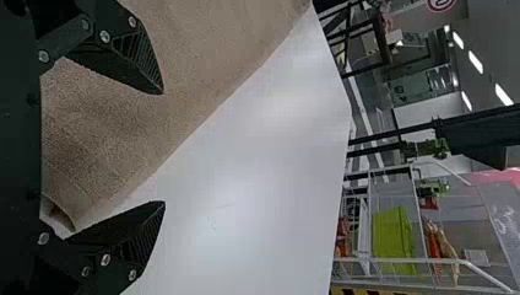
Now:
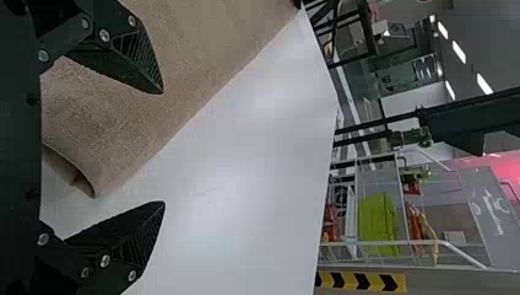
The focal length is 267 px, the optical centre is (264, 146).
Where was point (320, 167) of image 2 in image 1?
[333, 181]
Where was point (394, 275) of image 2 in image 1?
[409, 294]
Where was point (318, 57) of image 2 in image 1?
[330, 63]
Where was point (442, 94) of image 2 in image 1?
[458, 104]
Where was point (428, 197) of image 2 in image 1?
[447, 212]
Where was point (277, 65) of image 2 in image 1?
[289, 74]
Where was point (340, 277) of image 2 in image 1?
[352, 293]
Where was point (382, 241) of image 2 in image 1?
[397, 258]
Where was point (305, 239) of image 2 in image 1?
[318, 258]
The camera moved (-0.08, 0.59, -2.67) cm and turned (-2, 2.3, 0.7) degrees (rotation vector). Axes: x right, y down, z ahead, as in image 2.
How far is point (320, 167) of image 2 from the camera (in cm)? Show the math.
Same point in image 1: (333, 181)
Lens distortion: small
Corrected for the turn = (333, 181) rotated by (2, -2.3, -0.7) degrees = (322, 171)
Parallax in y = 171 - 167 = 4 px, too small to triangulate
Depth by eye: about 72.8 cm
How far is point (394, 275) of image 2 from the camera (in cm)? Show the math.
Same point in image 1: (409, 294)
Lens distortion: small
Corrected for the turn = (409, 294) rotated by (2, -2.3, -0.7) degrees = (395, 278)
Parallax in y = 278 - 275 = 3 px, too small to triangulate
Depth by eye: about 190.5 cm
